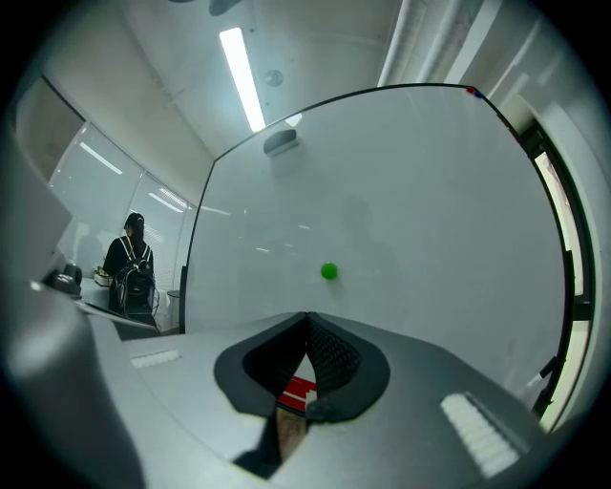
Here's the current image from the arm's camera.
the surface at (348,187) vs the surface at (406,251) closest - the surface at (406,251)
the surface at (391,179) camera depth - 25cm
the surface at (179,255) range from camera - 211cm
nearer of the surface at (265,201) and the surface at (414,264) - the surface at (414,264)
